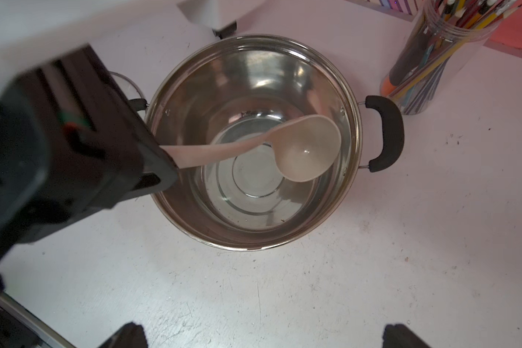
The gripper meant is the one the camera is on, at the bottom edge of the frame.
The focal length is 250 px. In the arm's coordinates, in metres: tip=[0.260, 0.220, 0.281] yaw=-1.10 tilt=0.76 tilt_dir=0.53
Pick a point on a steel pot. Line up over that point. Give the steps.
Steel pot: at (252, 82)
Spot straight below the gripper: (280, 295)
Gap right in the picture ≈ -0.040 m
Gap up in the picture ≈ 0.291 m
Picture right, in the arm's axes = (cos(yaw), sin(yaw)) = (cos(-1.10), sin(-1.10)) = (0.454, -0.891)
Picture up, in the arm's axes = (-sin(yaw), cos(yaw)) = (0.891, 0.454)
Move = gap right × picture right + gap up × picture up = -0.040 × (0.454, -0.891) + 0.291 × (0.891, 0.454) = (0.241, 0.168) m
New position = tip + move = (0.260, 0.220) + (0.241, 0.168) = (0.501, 0.388) m
Distance to move = √(0.241² + 0.168²) = 0.294 m
Lined up already (within 0.02 m)? 0.294 ≥ 0.02, so no
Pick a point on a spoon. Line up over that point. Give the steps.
Spoon: at (306, 139)
Spot straight below the gripper: (280, 295)
Gap right in the picture ≈ 0.038 m
Gap up in the picture ≈ 0.188 m
Picture right, in the arm's axes = (cos(yaw), sin(yaw)) = (cos(-1.10), sin(-1.10)) = (0.454, -0.891)
Picture up, in the arm's axes = (-sin(yaw), cos(yaw)) = (0.891, 0.454)
Move = gap right × picture right + gap up × picture up = 0.038 × (0.454, -0.891) + 0.188 × (0.891, 0.454) = (0.185, 0.051) m
New position = tip + move = (0.260, 0.220) + (0.185, 0.051) = (0.445, 0.271) m
Distance to move = √(0.185² + 0.051²) = 0.192 m
Lined up already (within 0.02 m)? 0.192 ≥ 0.02, so no
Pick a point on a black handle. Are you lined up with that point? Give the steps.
Black handle: at (392, 120)
Spot straight below the gripper: (280, 295)
Gap right in the picture ≈ 0.130 m
Gap up in the picture ≈ 0.181 m
Picture right, in the arm's axes = (cos(yaw), sin(yaw)) = (cos(-1.10), sin(-1.10)) = (0.454, -0.891)
Picture up, in the arm's axes = (-sin(yaw), cos(yaw)) = (0.891, 0.454)
Move = gap right × picture right + gap up × picture up = 0.130 × (0.454, -0.891) + 0.181 × (0.891, 0.454) = (0.220, -0.034) m
New position = tip + move = (0.260, 0.220) + (0.220, -0.034) = (0.480, 0.186) m
Distance to move = √(0.220² + (-0.034)²) = 0.223 m
Lined up (within 0.02 m)? 0.223 ≥ 0.02, so no
